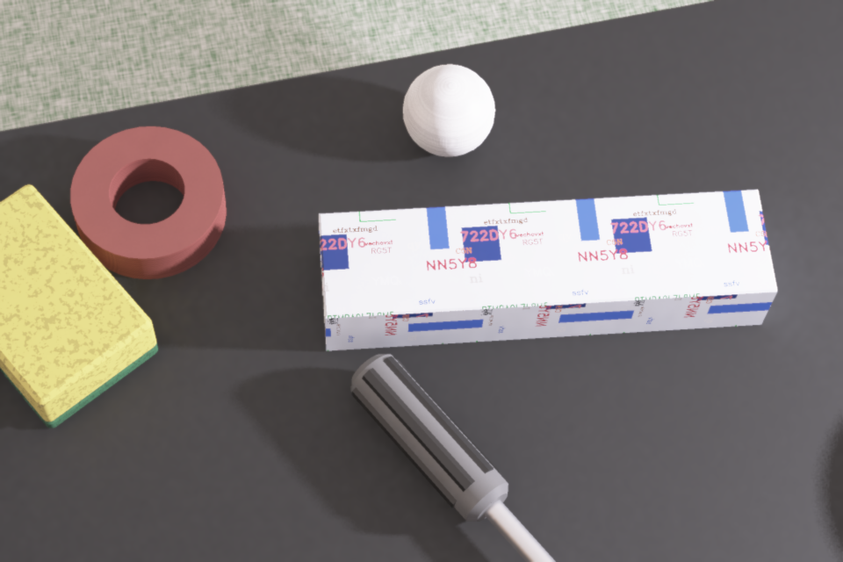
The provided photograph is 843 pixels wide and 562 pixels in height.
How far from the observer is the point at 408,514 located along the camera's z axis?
27.53 inches

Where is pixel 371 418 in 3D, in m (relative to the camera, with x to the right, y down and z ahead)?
(-0.020, 0.056, 0.717)

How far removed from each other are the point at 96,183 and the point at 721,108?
28.0 centimetres

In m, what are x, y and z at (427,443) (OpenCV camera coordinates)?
(0.002, 0.064, 0.688)

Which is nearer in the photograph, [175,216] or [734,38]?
[175,216]

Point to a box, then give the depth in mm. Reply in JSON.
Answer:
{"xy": [544, 270], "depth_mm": 713}

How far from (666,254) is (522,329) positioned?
67mm

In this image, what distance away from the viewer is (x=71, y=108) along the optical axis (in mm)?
1856

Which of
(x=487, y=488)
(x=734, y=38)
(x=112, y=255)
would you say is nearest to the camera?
(x=487, y=488)

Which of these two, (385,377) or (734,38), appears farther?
(734,38)

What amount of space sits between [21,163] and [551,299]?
0.794ft

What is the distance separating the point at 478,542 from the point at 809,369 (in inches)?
6.30

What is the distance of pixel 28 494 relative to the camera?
0.70 m

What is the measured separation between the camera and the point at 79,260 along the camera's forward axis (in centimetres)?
71.4

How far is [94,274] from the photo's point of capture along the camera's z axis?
2.333 ft

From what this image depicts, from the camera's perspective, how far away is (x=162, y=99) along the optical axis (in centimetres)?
186.5

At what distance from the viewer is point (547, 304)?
707 millimetres

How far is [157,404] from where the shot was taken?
717 millimetres
